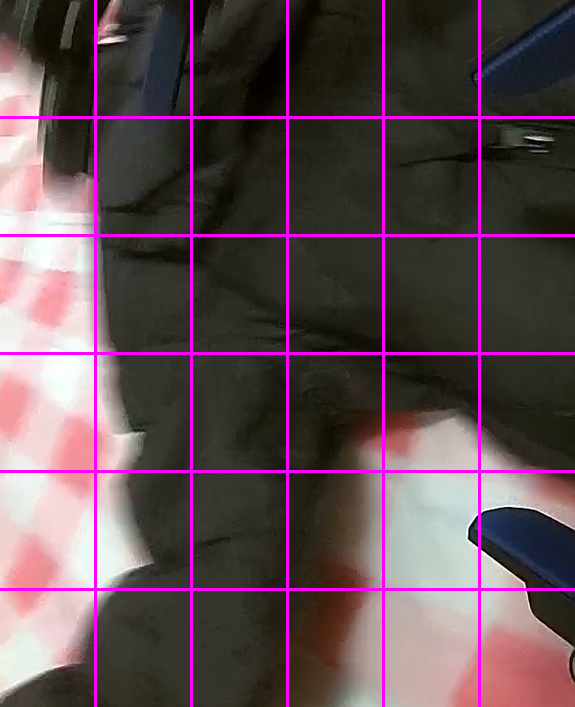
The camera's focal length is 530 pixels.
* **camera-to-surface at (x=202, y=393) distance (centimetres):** 25.3
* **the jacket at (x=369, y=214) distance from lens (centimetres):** 18.1
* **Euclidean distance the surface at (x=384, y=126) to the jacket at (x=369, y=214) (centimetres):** 3.6
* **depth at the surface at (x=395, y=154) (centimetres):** 17.8
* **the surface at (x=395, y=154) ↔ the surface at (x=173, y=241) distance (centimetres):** 14.9
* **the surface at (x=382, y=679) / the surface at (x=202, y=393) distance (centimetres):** 15.6
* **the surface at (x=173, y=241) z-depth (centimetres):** 28.7
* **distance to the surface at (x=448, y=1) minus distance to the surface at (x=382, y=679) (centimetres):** -3.5
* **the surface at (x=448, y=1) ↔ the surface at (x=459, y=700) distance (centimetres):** 28.0
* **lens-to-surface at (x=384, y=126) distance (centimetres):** 18.4
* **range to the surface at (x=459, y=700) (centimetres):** 17.9
